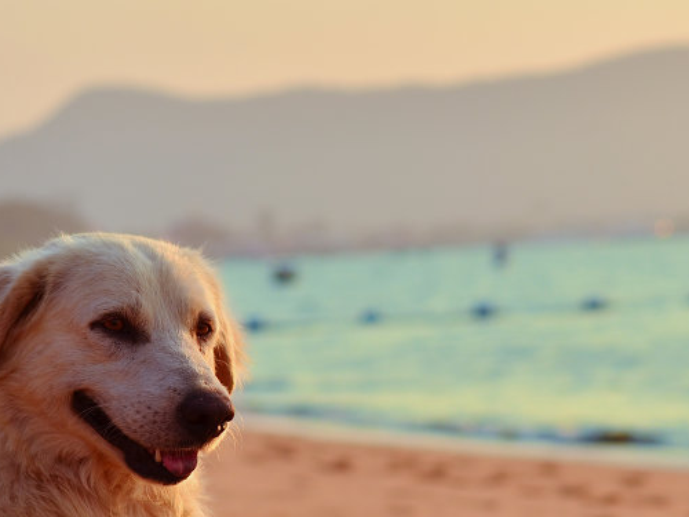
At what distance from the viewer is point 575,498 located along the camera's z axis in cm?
1179

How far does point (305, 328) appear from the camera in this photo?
4319cm

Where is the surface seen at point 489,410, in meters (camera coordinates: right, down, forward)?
(2.05, 2.14, 20.48)

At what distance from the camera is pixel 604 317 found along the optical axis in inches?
1690

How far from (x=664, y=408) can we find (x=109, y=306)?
1677cm

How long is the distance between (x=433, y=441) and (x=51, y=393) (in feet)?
42.7

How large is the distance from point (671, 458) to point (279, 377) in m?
12.9

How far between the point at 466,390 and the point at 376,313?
2600 centimetres

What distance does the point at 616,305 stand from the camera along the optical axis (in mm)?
49867

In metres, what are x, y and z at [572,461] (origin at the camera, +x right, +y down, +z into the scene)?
(2.34, 2.08, 14.82)

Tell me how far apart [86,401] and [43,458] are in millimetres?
215

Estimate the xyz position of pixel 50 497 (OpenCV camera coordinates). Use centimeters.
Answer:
(-84, 68, 423)

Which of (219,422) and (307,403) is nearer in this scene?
(219,422)

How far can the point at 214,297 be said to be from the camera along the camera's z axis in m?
4.59

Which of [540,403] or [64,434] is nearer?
[64,434]

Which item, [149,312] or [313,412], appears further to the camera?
[313,412]

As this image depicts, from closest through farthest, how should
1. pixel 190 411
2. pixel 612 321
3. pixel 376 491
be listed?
1. pixel 190 411
2. pixel 376 491
3. pixel 612 321

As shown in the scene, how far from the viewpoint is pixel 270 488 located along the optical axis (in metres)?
11.9

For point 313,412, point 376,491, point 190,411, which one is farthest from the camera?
point 313,412

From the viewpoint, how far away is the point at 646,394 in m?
21.8

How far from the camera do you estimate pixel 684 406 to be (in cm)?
2032

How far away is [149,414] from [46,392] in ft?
1.34

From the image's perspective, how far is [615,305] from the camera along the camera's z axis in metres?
49.9
